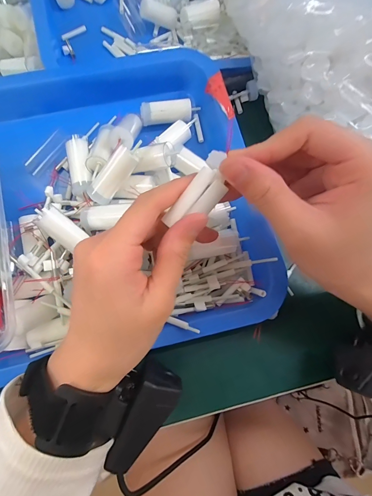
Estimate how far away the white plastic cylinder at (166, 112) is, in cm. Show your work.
Edge pixels: (140, 114), (191, 109)
Real size ≈ 5.0 cm
Size in pixels = √((191 − 140)² + (114 − 109)²) = 51 px
Focal length ≈ 270 px
Distance from the camera = focal length × real size ÷ size in pixels = 270 × 5.0 ÷ 51 = 26.5 cm
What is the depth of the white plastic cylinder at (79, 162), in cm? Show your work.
Edge pixels: (75, 134), (82, 198)
Real size ≈ 5.8 cm
Size in pixels = √((82 − 75)² + (198 − 134)²) = 64 px
Distance from the camera = focal length × real size ÷ size in pixels = 270 × 5.8 ÷ 64 = 24.5 cm
